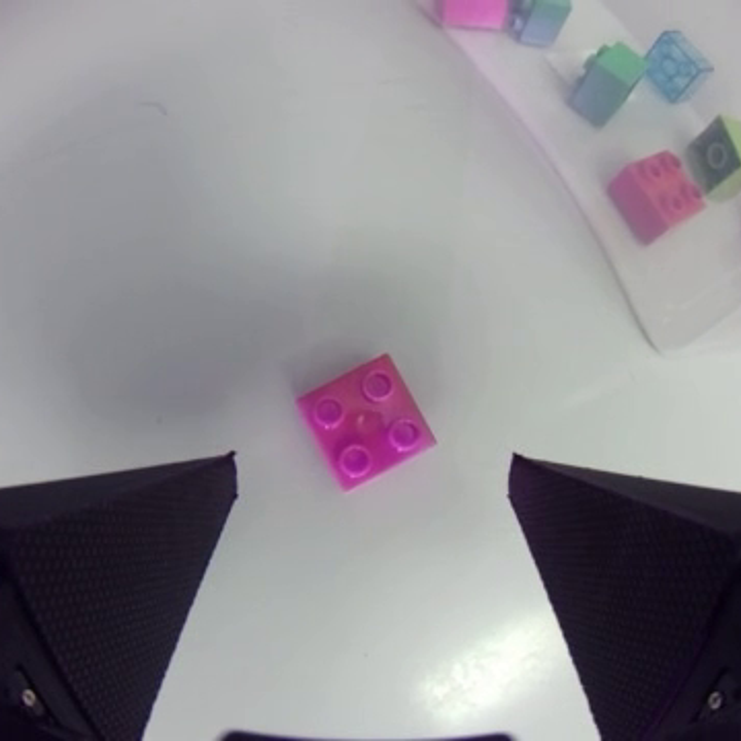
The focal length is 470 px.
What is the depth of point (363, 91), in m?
0.185
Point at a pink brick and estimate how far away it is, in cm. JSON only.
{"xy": [363, 418], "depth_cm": 13.5}
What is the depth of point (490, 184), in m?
0.178
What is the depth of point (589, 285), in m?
0.173
